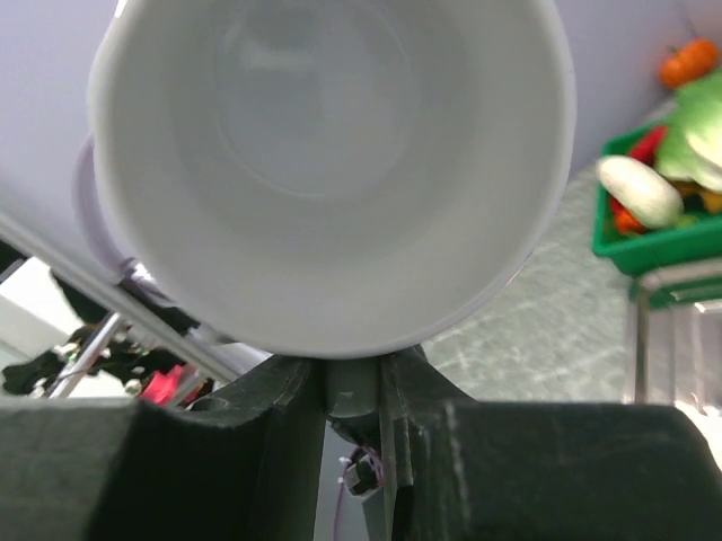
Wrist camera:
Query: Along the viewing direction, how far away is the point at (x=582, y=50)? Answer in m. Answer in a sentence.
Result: In this image, the depth of the point at (x=582, y=50) is roughly 0.726 meters.
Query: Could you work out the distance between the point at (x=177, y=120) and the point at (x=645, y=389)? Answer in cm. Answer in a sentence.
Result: As the crow flies, the point at (x=177, y=120) to the point at (x=645, y=389) is 51.0 centimeters.
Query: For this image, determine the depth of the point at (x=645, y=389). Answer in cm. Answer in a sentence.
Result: In this image, the depth of the point at (x=645, y=389) is roughly 45.7 centimeters.
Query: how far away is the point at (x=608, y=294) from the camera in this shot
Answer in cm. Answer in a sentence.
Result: Looking through the camera, the point at (x=608, y=294) is about 56.7 centimeters away.
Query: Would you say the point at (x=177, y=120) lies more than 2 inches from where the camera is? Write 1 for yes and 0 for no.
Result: 1
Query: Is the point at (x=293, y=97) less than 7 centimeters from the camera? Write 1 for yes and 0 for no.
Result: 0
